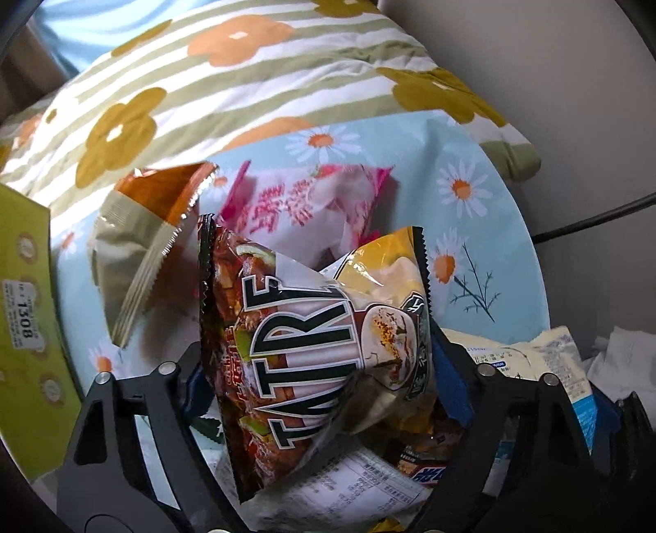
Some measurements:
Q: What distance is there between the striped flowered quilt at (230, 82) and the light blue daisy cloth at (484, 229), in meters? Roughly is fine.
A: 0.55 meters
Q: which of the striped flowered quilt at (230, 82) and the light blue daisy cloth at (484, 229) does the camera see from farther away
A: the striped flowered quilt
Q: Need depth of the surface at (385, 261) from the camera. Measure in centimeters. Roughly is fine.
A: 10 centimeters
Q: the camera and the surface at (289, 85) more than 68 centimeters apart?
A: no
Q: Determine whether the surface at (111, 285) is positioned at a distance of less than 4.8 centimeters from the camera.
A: no
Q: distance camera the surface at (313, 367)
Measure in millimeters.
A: 65 millimeters
